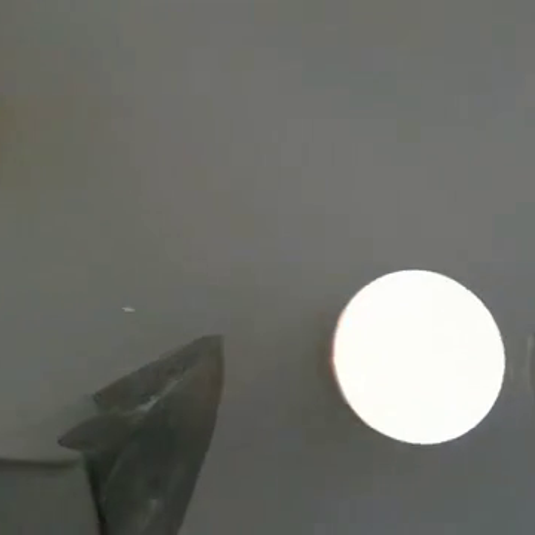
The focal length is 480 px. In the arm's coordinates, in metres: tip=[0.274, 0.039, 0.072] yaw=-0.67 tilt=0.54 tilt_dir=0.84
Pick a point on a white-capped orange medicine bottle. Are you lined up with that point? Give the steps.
White-capped orange medicine bottle: at (416, 357)
Spot straight below the gripper: (363, 351)
Error right in the picture ≈ 0.014 m
Error up in the picture ≈ -0.002 m
Picture right, in the arm's axes = (cos(yaw), sin(yaw)) = (cos(-0.67), sin(-0.67)) = (0.784, -0.621)
Picture up, in the arm's axes = (-sin(yaw), cos(yaw)) = (0.621, 0.784)
Move = error right · picture right + error up · picture up = 0.014 · (0.784, -0.621) + (-0.002) · (0.621, 0.784) = (0.010, -0.010) m
Target = tip + move = (0.274, 0.039) + (0.010, -0.010) = (0.284, 0.029) m
Distance to move = √(0.010² + (-0.010)²) = 0.014 m
Lined up (within 0.02 m)? 0.014 < 0.02, so yes
